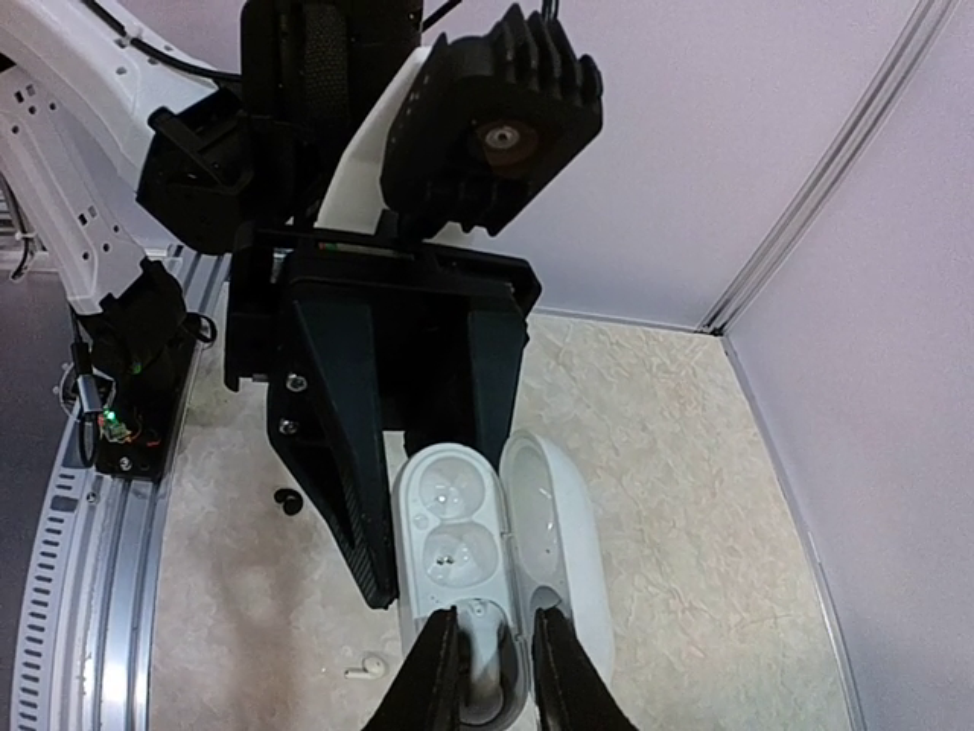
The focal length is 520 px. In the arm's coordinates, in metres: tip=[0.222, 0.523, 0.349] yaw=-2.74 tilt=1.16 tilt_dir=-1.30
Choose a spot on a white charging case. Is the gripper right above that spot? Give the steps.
White charging case: pixel (492, 547)
Spot straight below the gripper: (495, 631)
Error right in the picture ~ 0.000 m
Error up in the picture ~ 0.017 m
Picture right, in the arm's axes = (cos(yaw), sin(yaw)) = (cos(-2.74), sin(-2.74)) = (-0.920, -0.391)
Picture up, in the arm's axes = (-sin(yaw), cos(yaw)) = (0.391, -0.920)
Move = error right * picture right + error up * picture up = 0.000 * (-0.920, -0.391) + 0.017 * (0.391, -0.920) = (0.007, -0.016) m
New position = tip + move = (0.222, 0.523) + (0.007, -0.016) = (0.229, 0.507) m
Distance to move = sqrt(0.007**2 + (-0.016)**2) = 0.017 m
Lined up (within 0.02 m)? 0.017 < 0.02, so yes
